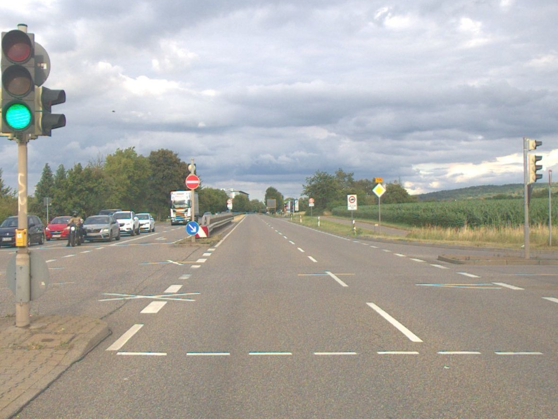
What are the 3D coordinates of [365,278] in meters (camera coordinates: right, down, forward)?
(2.01, 1.53, 17.93)

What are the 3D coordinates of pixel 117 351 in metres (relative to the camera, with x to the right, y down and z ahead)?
(-1.75, 1.47, 8.30)

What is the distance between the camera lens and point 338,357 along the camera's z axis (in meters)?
8.17

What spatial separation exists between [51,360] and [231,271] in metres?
12.1

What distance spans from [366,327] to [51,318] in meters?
4.15

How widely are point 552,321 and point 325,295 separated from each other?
4.34 m

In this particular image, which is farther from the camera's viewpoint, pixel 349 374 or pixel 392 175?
pixel 392 175

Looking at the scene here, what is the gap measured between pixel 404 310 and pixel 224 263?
11151mm

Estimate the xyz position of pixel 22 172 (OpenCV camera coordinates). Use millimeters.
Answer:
(-3078, -422, 9134)

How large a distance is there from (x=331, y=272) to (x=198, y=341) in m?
10.7

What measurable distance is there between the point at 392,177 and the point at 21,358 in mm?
38146

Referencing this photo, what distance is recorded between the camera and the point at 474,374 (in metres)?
7.30

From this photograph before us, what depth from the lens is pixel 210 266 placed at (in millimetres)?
21681

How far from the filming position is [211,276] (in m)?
18.3

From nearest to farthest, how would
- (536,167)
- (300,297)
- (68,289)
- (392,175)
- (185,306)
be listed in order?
(185,306) → (300,297) → (68,289) → (536,167) → (392,175)

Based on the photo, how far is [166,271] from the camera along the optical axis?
19.7 metres

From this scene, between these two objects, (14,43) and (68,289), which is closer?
(14,43)

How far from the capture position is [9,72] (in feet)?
28.8

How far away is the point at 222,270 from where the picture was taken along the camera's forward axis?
787 inches

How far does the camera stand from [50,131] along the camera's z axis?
29.9 ft

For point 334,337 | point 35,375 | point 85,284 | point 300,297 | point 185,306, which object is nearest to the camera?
point 35,375

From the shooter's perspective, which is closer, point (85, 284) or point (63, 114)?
point (63, 114)

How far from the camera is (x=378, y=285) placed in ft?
53.1
